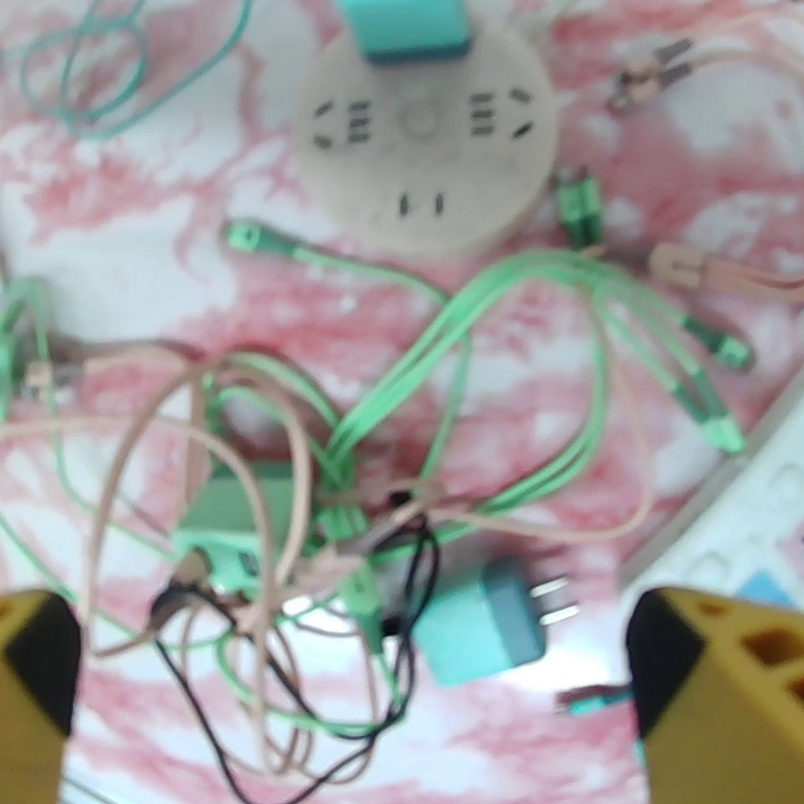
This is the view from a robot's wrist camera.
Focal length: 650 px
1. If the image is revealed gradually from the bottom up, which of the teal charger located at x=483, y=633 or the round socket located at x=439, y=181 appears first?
the teal charger
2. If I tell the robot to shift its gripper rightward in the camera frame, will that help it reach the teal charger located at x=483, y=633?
yes
